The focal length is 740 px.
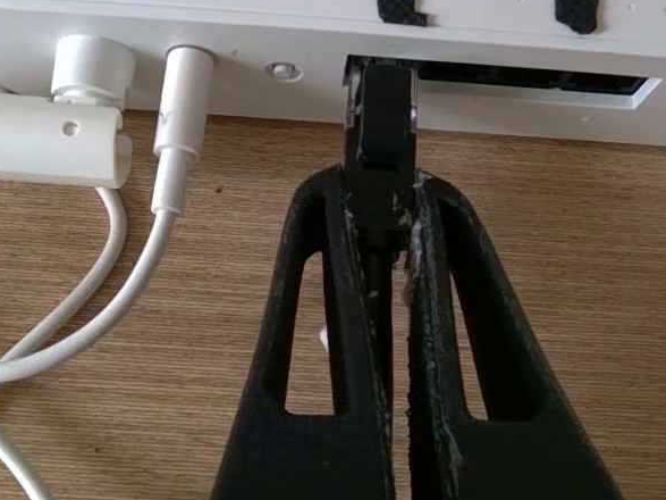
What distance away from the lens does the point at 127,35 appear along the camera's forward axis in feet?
0.399

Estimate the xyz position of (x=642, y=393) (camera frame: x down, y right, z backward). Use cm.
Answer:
(2.7, 5.8, -14.1)

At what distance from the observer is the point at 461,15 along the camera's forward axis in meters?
0.121

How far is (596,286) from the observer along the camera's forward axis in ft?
0.479

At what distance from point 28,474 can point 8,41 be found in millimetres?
74

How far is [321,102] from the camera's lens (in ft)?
0.463

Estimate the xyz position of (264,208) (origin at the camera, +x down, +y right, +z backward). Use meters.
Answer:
(-0.008, -0.014, -0.144)

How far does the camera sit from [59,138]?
11.7cm

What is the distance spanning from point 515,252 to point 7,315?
97mm

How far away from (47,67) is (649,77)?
107 millimetres

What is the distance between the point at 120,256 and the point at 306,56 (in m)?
0.051

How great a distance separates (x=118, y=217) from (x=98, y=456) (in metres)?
0.043

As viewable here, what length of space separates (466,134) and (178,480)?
87 millimetres

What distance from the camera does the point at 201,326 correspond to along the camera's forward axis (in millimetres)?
137

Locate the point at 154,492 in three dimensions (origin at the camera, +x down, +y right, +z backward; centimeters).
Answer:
(4.2, -3.1, -12.9)

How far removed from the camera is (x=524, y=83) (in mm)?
137

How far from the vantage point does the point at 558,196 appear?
15.1cm

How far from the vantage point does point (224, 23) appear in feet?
0.386
